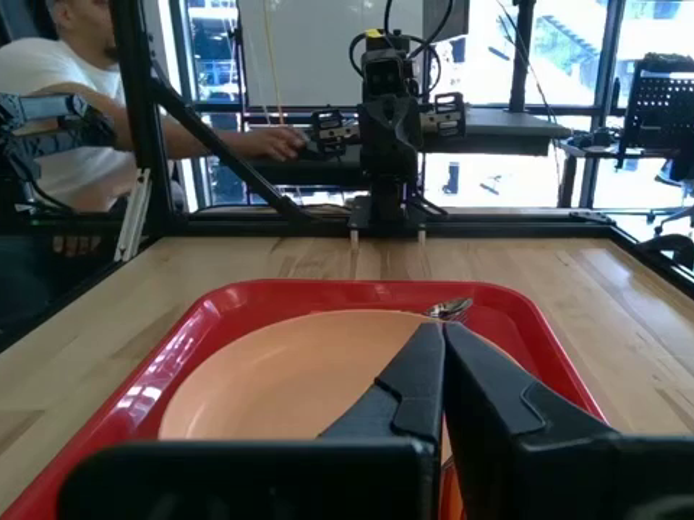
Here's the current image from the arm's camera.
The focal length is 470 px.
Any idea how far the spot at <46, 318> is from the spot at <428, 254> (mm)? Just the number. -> 466
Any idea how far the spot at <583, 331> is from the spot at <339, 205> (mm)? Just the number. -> 495
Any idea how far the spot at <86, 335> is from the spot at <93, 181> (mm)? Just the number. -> 439
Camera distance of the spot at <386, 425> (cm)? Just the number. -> 6.0
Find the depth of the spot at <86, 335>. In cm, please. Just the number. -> 49.3
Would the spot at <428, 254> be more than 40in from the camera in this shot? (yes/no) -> No.
